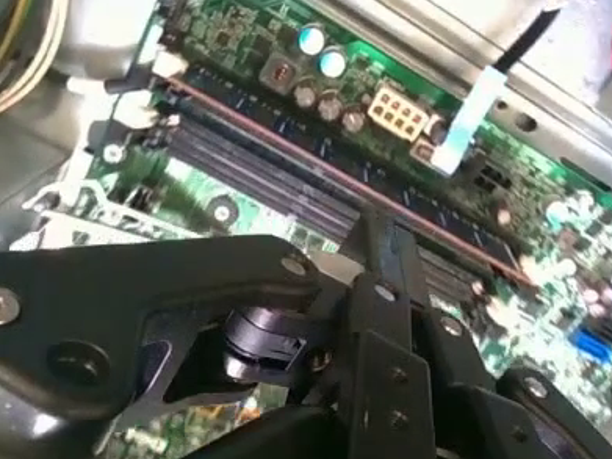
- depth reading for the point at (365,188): 201 mm
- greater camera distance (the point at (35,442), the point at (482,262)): the point at (482,262)
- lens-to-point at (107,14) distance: 222 mm
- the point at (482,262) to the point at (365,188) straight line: 63 mm
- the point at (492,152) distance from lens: 221 mm
